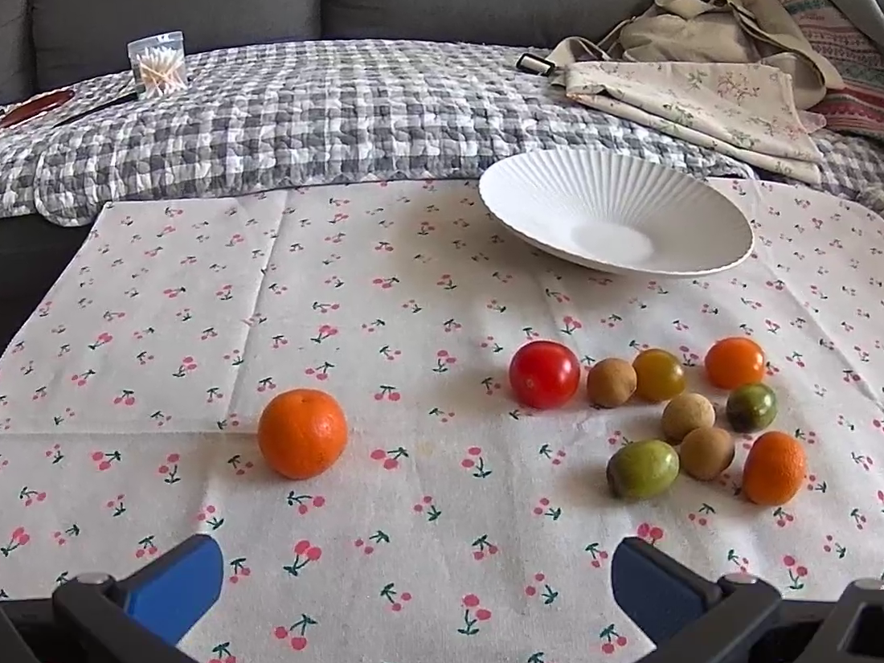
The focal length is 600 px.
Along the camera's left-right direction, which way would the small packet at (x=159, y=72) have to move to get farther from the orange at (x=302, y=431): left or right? left
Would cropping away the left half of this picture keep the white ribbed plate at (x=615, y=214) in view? yes
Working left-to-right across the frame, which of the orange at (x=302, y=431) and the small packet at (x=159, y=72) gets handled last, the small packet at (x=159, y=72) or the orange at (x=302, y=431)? the orange
